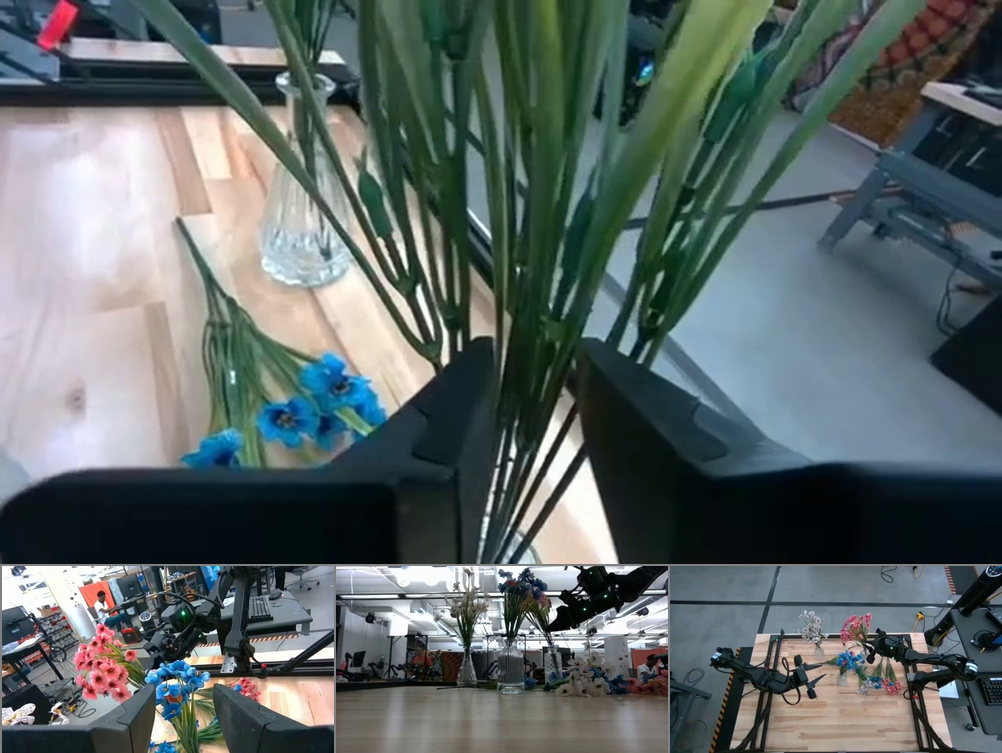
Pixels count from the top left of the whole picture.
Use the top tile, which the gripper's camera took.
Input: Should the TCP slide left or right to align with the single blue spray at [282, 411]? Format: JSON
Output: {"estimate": "left"}
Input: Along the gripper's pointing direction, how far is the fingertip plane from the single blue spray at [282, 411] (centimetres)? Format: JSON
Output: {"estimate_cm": 12.4}
